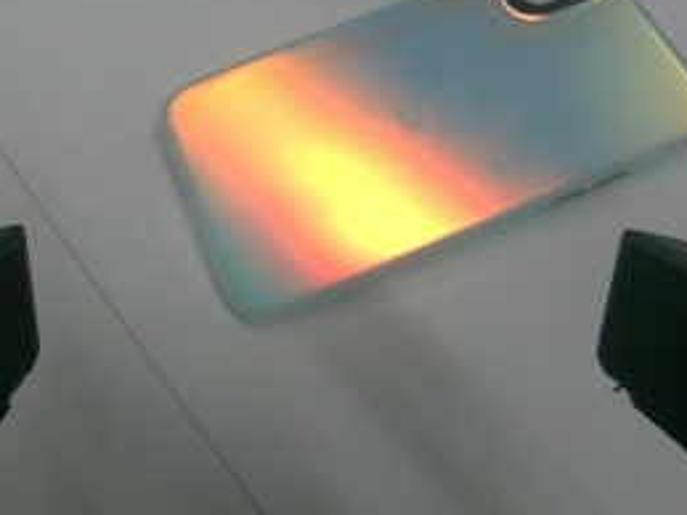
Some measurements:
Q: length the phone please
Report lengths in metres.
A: 0.153
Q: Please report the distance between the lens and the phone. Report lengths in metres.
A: 0.174
